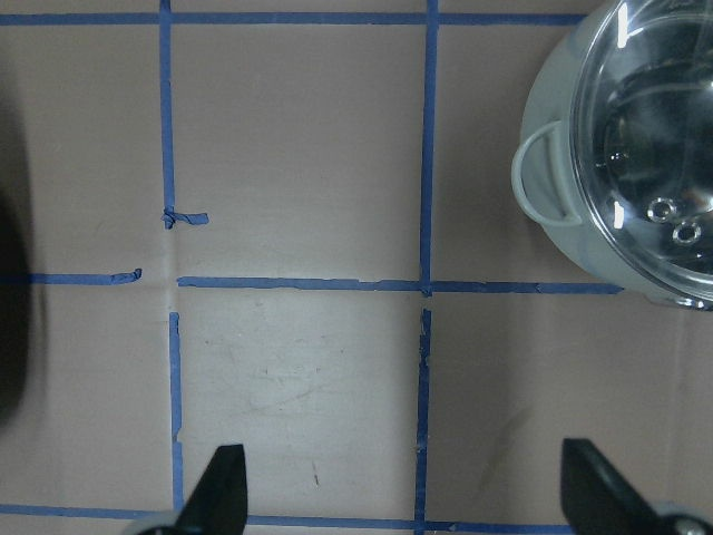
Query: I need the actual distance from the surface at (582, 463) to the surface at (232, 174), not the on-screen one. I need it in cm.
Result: 40.8 centimeters
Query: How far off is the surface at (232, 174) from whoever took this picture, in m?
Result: 0.474 meters
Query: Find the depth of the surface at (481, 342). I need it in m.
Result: 0.484 meters
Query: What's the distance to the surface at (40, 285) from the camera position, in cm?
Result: 49.2 centimeters
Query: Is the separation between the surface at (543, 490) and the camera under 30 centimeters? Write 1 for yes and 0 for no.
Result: 0
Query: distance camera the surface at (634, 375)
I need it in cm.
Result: 48.2 centimeters
